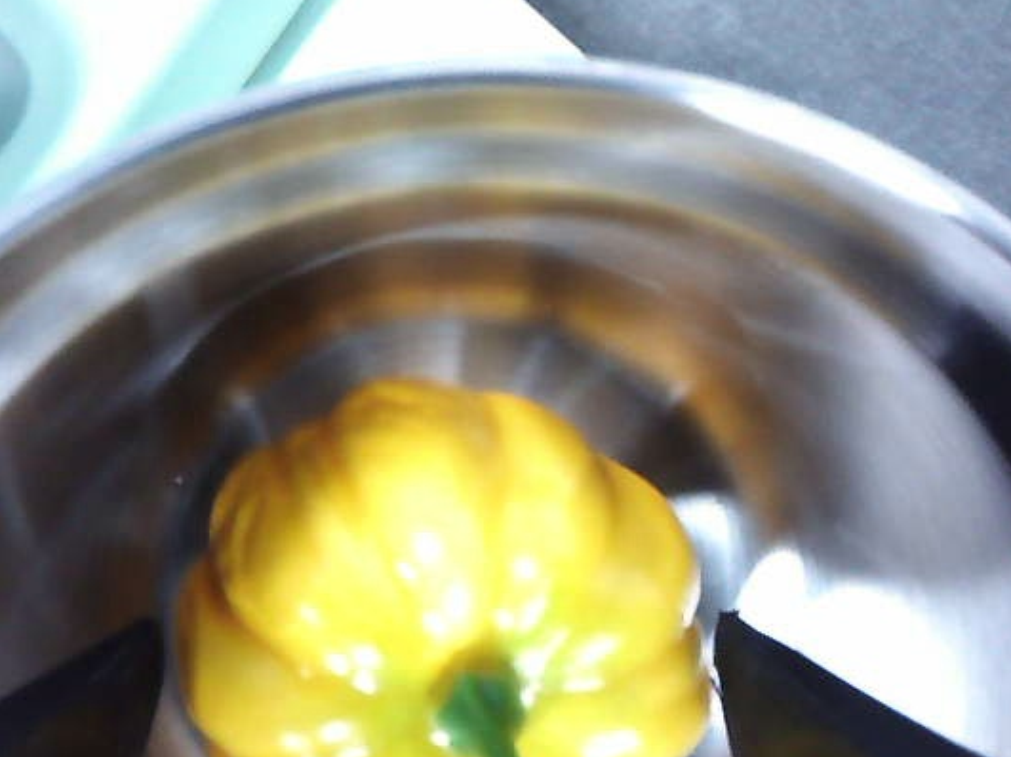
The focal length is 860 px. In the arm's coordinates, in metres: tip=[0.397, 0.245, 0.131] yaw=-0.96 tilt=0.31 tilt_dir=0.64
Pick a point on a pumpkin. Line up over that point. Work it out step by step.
Pumpkin: at (446, 723)
Going straight down, the gripper lands at: (444, 644)
Offset right in the picture ≈ 0.000 m
Offset up in the picture ≈ -0.005 m
Picture right, in the arm's axes = (cos(yaw), sin(yaw)) = (cos(-0.96), sin(-0.96)) = (0.574, -0.819)
Picture up, in the arm's axes = (-sin(yaw), cos(yaw)) = (0.819, 0.574)
Move = offset right * picture right + offset up * picture up = 0.000 * (0.574, -0.819) + (-0.005) * (0.819, 0.574) = (-0.004, -0.003) m
Goal = tip + move = (0.397, 0.245) + (-0.004, -0.003) = (0.393, 0.242) m
Length of the move = sqrt((-0.004)^2 + (-0.003)^2) = 0.005 m
Lined up before moving (within 0.02 m)? 0.005 < 0.02, so yes
